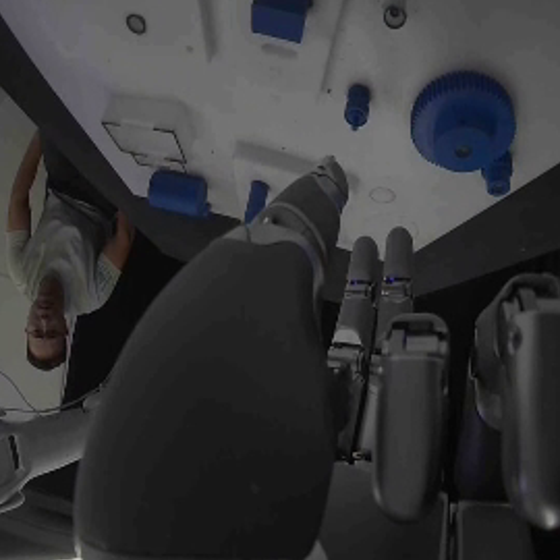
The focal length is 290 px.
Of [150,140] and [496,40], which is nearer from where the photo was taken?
[496,40]

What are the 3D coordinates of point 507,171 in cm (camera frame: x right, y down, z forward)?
(13.3, -5.4, 12.8)

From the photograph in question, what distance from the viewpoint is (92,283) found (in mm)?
998

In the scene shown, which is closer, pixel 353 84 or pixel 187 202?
pixel 353 84

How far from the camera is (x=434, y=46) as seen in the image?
0.337 ft

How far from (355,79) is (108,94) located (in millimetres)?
183

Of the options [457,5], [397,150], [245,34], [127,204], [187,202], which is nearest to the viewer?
[457,5]

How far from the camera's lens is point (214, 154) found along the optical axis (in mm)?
237

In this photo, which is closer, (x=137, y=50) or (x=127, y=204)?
(x=137, y=50)

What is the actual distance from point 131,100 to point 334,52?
0.501 ft

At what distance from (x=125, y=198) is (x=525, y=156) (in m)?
0.472

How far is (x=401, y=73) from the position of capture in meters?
0.122

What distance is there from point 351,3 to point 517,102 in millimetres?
95

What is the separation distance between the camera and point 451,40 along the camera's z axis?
9.6 cm

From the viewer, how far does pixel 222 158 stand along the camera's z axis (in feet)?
0.785

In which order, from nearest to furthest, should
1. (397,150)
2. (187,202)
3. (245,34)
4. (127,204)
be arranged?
(245,34), (397,150), (187,202), (127,204)

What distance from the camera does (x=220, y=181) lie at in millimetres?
280

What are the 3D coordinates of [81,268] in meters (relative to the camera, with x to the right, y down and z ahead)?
(-0.788, -0.044, 0.966)

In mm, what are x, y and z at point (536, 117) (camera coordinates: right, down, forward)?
(137, -74, 104)

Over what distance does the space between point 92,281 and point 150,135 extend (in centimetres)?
104.5

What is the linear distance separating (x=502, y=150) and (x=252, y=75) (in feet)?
0.474

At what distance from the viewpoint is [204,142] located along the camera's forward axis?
0.732 feet

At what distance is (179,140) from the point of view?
7.65 inches
